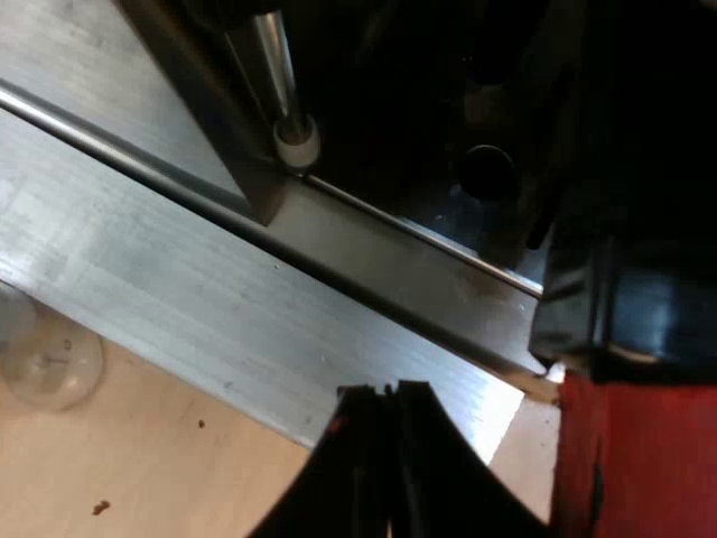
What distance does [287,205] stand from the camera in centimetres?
22.5

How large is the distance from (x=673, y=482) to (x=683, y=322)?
1.9 centimetres

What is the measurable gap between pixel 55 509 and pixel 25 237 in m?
0.107

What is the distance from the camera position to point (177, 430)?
26.6cm

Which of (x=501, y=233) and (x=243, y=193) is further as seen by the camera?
(x=501, y=233)

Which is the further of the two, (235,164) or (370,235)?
(370,235)

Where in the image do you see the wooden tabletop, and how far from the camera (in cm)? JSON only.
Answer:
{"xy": [168, 460], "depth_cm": 26.4}

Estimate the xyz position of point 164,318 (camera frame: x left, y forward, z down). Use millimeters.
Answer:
(66, 221, 11)

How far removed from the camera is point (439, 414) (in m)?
0.103

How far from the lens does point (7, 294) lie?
0.214 metres

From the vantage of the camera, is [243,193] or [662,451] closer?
[662,451]

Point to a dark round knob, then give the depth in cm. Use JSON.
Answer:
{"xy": [487, 170], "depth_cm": 22.6}

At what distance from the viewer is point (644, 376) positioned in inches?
3.09

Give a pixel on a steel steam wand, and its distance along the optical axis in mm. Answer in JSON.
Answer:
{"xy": [280, 84], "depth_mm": 156}

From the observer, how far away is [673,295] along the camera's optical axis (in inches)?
3.00

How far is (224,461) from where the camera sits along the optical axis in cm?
26.4

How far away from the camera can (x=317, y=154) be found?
20.2 cm

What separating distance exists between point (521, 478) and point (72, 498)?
0.172 m

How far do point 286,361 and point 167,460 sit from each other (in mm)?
79

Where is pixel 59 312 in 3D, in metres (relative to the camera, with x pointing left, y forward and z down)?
(0.099, 0.221, 0.008)
